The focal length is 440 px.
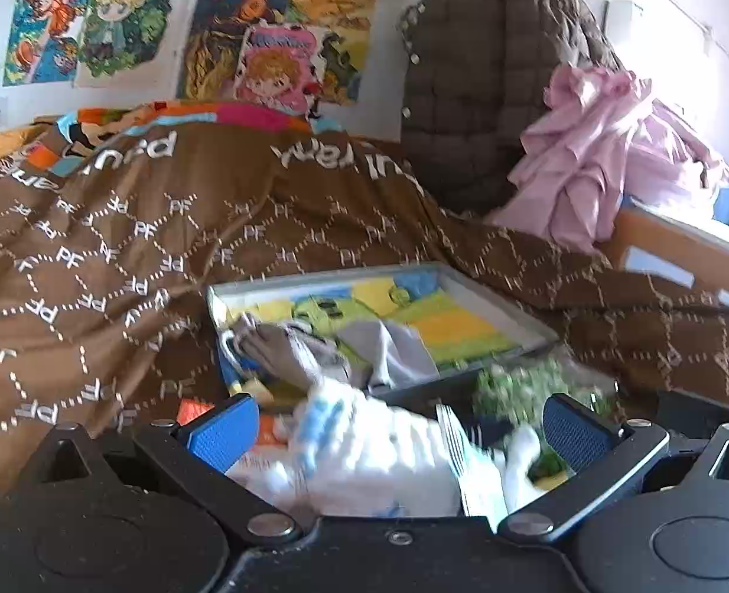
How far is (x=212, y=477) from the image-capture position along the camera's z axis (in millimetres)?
73

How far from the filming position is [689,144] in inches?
27.83

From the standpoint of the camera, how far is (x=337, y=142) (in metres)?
0.829

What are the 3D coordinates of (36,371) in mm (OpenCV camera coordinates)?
(-265, 60, 279)

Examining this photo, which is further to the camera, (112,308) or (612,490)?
(112,308)

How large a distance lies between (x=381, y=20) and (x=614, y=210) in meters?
0.930

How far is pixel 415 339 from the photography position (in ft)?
1.553

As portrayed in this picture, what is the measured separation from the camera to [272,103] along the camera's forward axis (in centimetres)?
114.6

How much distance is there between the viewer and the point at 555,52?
76.2 centimetres

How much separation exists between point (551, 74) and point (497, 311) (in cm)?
55.1

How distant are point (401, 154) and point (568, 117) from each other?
456 millimetres

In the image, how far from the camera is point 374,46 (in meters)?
1.174

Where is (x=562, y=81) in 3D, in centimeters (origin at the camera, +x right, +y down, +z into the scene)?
(37.2, -41.2, 71.2)

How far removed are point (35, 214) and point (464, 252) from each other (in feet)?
2.291

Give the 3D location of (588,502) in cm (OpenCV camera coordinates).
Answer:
(3.7, 3.5, 6.1)

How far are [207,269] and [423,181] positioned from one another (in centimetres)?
59.2

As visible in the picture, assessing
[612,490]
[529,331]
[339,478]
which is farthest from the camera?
[529,331]

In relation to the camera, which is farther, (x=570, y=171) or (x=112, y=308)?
(x=570, y=171)

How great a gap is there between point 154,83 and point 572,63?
41.30 inches

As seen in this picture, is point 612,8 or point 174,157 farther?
point 612,8

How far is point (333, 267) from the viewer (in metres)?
0.661

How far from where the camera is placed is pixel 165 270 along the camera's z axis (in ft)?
1.817

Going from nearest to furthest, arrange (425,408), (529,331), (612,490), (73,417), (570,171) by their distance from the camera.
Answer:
(612,490), (73,417), (425,408), (529,331), (570,171)
